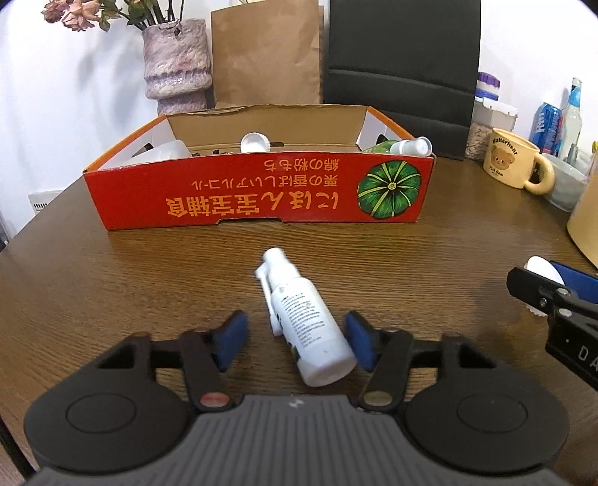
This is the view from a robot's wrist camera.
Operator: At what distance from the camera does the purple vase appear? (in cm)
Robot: 36.9
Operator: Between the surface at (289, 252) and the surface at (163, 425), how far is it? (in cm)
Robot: 18.4
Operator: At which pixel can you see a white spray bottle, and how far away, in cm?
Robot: (307, 325), 13.7 centimeters
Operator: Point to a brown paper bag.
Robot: (265, 56)
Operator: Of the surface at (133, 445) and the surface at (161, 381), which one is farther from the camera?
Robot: surface at (161, 381)
